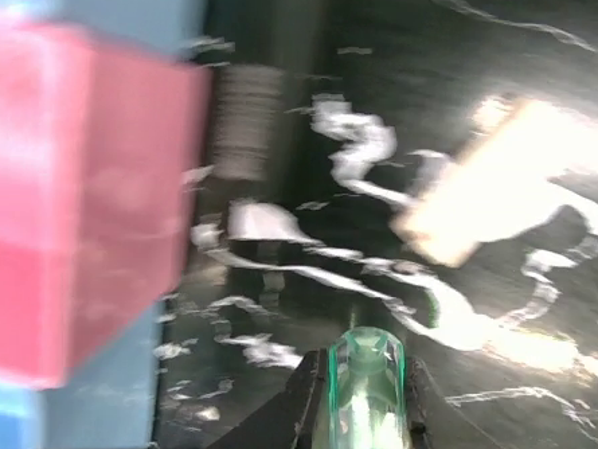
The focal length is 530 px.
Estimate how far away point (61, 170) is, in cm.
10.1
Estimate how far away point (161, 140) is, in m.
0.144
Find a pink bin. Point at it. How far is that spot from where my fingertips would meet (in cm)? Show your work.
Where the fingertips would meet: pixel (370, 364), depth ≈ 14.9 cm
Pink bin: pixel (71, 129), depth ≈ 10.0 cm
Forward = object depth - fingertip depth = 10.0 - 14.9 = -4.9 cm
Right of the fingertips ≈ -5.7 cm
Down from the fingertips ≈ -5.1 cm
Total distance = sqrt(forward^2 + right^2 + down^2) = sqrt((-4.9)^2 + (-5.7)^2 + (-5.1)^2) = 9.1 cm
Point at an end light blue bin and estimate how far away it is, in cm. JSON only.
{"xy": [101, 412], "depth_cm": 16.6}
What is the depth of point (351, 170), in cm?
17.0
